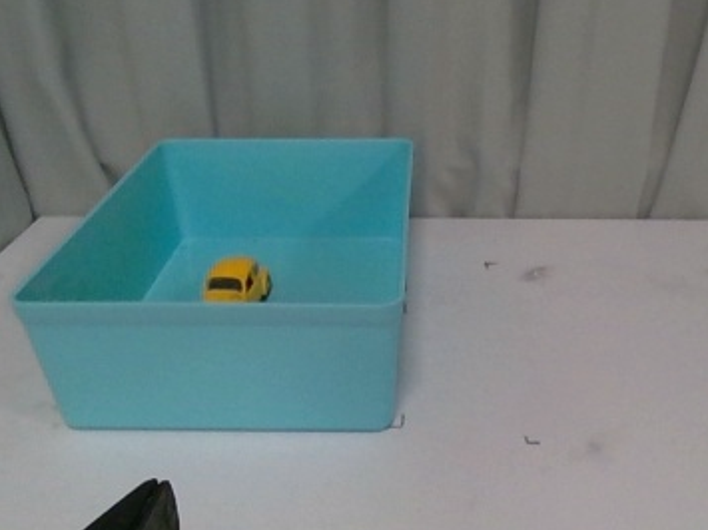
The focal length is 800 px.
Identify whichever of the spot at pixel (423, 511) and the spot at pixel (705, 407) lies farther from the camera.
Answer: spot at pixel (705, 407)
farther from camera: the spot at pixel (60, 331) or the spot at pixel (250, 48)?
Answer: spot at pixel (250, 48)
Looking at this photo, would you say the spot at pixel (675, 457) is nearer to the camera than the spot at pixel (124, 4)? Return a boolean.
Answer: True
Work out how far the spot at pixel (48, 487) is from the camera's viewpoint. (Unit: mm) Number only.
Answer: 486
